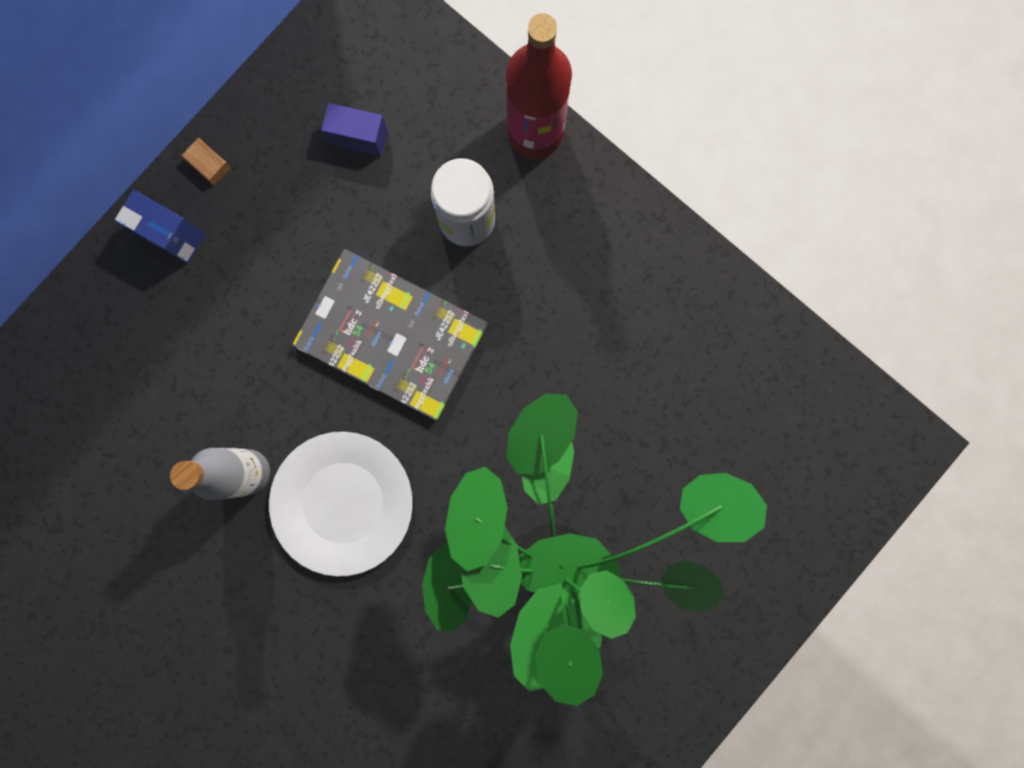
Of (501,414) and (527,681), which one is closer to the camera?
(527,681)

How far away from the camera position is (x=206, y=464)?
1016mm

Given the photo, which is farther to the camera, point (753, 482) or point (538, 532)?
point (753, 482)

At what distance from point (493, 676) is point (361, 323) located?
19.07 inches

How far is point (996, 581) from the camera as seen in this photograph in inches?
76.65

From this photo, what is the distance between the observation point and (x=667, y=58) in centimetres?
203.9

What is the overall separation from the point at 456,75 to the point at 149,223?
1.459 ft

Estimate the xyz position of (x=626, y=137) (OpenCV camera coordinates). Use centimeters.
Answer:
(25.0, -53.9, 202.4)

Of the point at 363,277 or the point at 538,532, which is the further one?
the point at 363,277

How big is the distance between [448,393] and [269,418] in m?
0.239

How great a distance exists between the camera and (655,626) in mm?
1191

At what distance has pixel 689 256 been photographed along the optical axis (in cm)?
123.0

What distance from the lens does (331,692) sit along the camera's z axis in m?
1.184

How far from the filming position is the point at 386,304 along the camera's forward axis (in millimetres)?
1202

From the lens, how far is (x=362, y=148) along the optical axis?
122.4cm

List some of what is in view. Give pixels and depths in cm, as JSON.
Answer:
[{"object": "plate", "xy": [340, 503], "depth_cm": 120.0}, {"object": "jar", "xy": [463, 202], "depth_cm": 108.5}]

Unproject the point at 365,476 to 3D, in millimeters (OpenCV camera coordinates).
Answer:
(-190, 120, 1203)

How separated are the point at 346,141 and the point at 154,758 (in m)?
0.829
